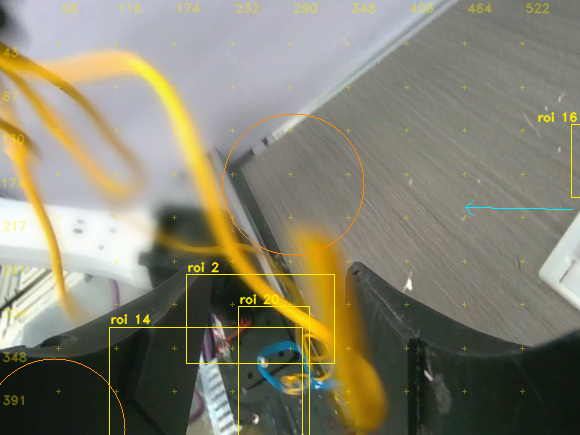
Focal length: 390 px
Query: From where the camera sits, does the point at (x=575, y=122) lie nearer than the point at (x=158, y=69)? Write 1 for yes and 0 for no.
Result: 1
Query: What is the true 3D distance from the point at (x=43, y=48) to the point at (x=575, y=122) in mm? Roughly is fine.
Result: 615 mm
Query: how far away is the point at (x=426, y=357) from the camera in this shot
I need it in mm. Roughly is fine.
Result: 66 mm
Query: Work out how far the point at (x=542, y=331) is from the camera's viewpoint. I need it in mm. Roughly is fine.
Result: 298 mm
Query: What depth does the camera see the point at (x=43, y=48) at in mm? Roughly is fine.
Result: 498 mm
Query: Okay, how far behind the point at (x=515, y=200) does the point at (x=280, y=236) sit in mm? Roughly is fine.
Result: 127 mm
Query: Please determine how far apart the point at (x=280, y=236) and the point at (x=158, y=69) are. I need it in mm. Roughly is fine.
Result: 309 mm
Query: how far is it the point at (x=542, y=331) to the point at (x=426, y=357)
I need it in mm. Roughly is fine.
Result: 295 mm
